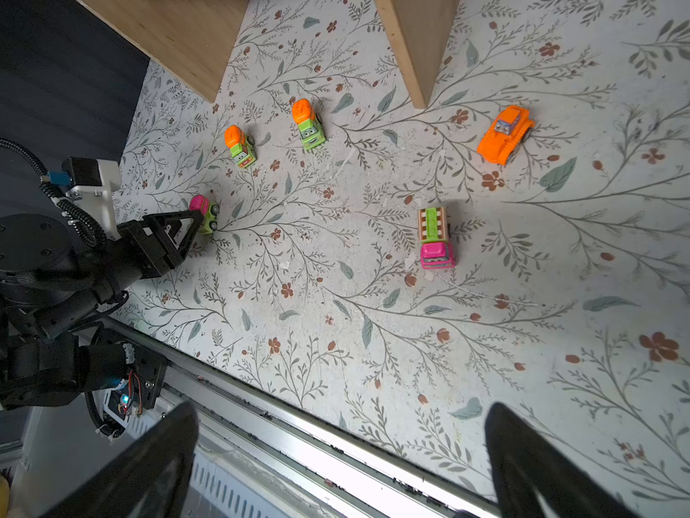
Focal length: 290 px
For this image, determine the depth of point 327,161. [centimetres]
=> Relative to the camera, point 327,161 sits at a depth of 36.8cm.
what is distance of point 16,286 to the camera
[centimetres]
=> Measured from the camera, point 16,286 is 23.7cm away.
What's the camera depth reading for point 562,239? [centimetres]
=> Point 562,239 is at a depth of 24.1cm.
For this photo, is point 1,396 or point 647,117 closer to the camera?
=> Comparing how far point 1,396 and point 647,117 are from the camera, the nearer is point 647,117.
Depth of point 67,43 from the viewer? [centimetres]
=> Point 67,43 lies at roughly 58.4cm from the camera.
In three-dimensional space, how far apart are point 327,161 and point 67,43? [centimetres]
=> The Euclidean distance from point 327,161 to point 67,43 measures 66.4cm.
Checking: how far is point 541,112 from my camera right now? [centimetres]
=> Looking through the camera, point 541,112 is about 26.4cm away.
